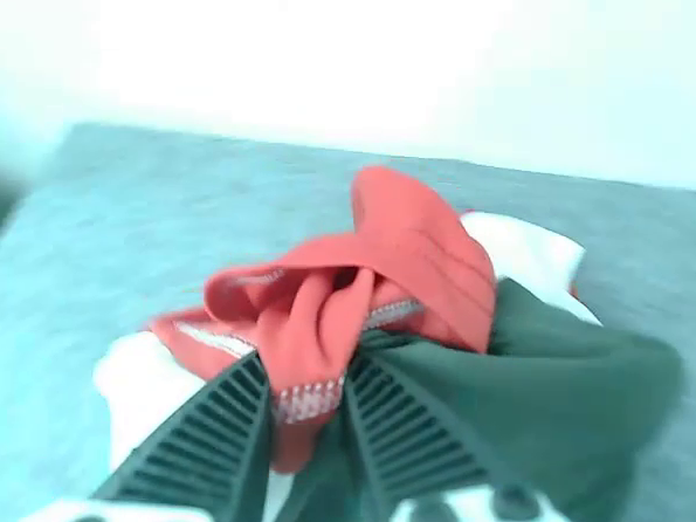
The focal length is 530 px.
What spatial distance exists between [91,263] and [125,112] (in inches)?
6.88

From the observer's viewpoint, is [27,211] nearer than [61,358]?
No

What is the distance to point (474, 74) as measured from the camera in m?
0.397

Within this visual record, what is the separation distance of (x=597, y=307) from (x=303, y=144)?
286 mm

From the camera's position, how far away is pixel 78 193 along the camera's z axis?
0.488 m

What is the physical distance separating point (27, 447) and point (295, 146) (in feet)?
1.049

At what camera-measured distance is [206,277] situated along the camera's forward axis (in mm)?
426

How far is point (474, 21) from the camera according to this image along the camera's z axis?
361 millimetres

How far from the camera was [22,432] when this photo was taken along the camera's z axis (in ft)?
1.245

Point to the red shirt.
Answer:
(402, 255)

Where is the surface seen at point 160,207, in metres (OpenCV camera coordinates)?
(-0.167, -0.047, 0.470)

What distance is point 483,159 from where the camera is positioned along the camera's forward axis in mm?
461

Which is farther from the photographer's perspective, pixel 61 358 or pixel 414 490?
pixel 61 358

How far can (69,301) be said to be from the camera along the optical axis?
430 millimetres

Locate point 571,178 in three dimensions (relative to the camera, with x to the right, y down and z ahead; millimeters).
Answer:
(184, -68, 437)

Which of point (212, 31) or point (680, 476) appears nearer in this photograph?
point (680, 476)

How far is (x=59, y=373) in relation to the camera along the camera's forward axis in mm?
399

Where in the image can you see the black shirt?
(555, 385)

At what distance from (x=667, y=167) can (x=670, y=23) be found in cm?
11.9
